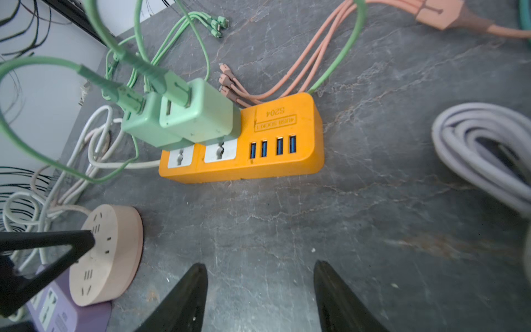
The gripper lines up with the round beige socket by moving to the left.
Measured against the orange power strip, the round beige socket falls to the left in the image.
In image terms, the vertical direction the round beige socket must move to reach the orange power strip is up.
